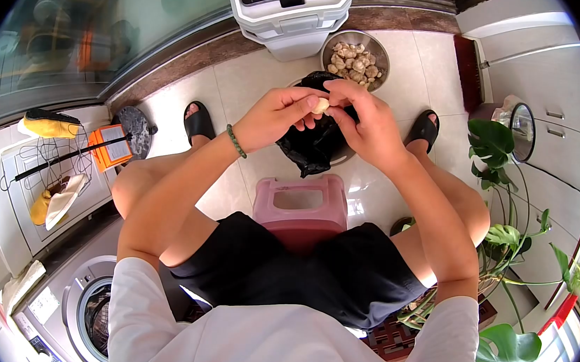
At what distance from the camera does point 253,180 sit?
84.3cm

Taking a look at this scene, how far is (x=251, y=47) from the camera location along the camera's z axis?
678mm

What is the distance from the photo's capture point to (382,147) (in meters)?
0.244

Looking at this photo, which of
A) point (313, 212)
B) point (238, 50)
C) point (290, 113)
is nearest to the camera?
point (290, 113)

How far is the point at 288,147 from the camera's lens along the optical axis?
513 millimetres

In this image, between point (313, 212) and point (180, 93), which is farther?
point (180, 93)

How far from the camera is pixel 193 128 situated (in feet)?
2.355

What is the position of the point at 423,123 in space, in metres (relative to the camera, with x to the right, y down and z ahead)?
(0.500, -0.223, 0.677)

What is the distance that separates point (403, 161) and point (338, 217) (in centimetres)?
35.5

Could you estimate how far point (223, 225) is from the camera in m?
0.474

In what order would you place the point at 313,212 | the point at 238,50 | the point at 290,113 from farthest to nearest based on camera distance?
the point at 238,50 > the point at 313,212 > the point at 290,113

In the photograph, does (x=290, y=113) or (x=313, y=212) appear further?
(x=313, y=212)

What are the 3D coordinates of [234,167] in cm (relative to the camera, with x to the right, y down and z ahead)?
(-21.7, -5.3, 82.9)

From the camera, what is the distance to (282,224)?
55.6cm

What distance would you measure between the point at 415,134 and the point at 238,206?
762 mm

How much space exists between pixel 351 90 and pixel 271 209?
478 mm

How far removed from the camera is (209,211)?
906 mm

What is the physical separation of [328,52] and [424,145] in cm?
47.1

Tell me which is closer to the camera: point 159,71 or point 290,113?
point 290,113

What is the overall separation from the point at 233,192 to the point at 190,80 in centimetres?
49.6

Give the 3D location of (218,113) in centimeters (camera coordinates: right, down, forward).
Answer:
(-27.4, -26.0, 76.8)

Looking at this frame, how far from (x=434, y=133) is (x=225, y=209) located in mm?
914

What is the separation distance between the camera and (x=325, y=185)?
2.424 feet
